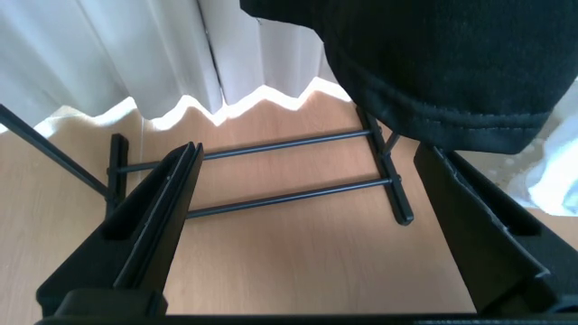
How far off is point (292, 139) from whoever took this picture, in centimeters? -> 90.2 cm
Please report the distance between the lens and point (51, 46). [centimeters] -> 68.7 cm
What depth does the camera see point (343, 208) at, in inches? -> 31.0 in
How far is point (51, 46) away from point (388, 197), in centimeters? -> 91.4 cm
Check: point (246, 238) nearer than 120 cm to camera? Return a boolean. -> True
